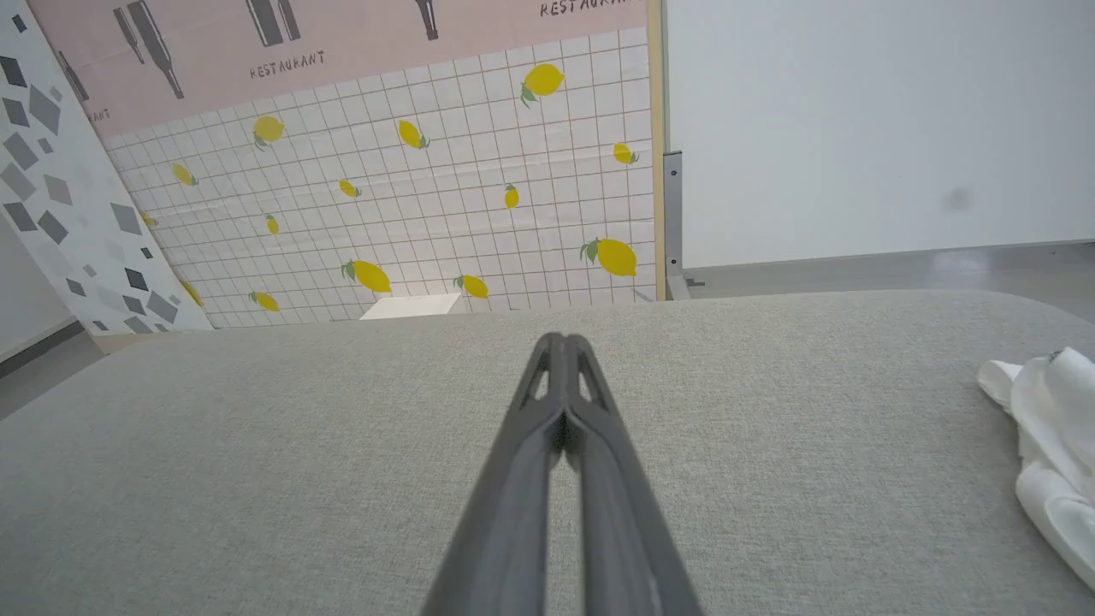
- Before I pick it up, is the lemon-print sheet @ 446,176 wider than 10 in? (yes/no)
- yes
